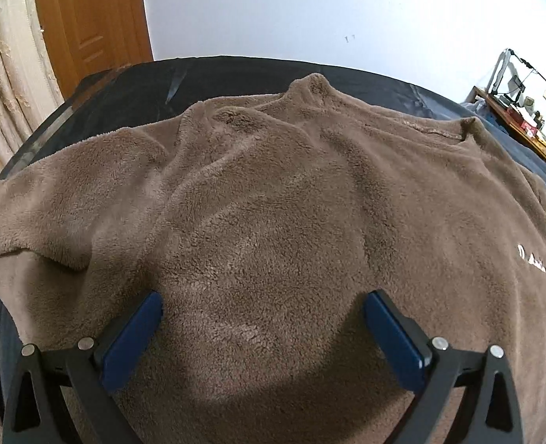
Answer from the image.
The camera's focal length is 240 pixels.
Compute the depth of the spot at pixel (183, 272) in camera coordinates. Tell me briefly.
The z-distance from the camera to the spot at pixel (183, 272) is 11.2 centimeters.

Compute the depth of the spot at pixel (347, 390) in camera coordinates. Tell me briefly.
The z-distance from the camera to the spot at pixel (347, 390) is 8.9 centimeters.

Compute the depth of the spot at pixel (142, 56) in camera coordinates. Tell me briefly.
The z-distance from the camera to the spot at pixel (142, 56) is 110.9 centimeters.

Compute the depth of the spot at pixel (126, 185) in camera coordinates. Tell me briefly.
The z-distance from the camera to the spot at pixel (126, 185) is 12.9 centimeters.

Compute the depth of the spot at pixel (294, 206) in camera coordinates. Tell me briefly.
The z-distance from the camera to the spot at pixel (294, 206) is 13.1 centimeters.

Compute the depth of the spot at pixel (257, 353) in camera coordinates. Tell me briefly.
The z-distance from the camera to the spot at pixel (257, 353) is 10.1 centimeters.

